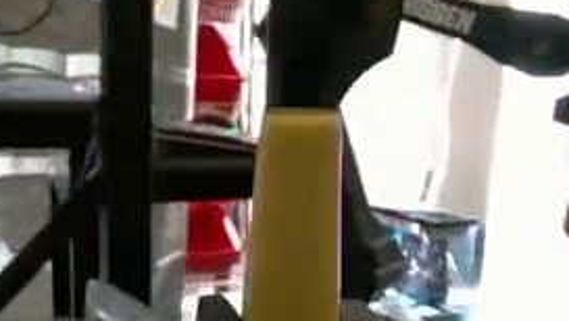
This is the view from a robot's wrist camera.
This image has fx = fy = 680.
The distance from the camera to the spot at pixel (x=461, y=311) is 273.2 cm.
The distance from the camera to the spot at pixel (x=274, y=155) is 9.9 cm.
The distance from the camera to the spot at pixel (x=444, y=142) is 284.6 cm.
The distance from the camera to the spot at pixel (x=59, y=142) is 86.0 cm.
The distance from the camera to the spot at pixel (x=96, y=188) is 53.1 cm.
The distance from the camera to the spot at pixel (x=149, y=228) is 53.2 cm.
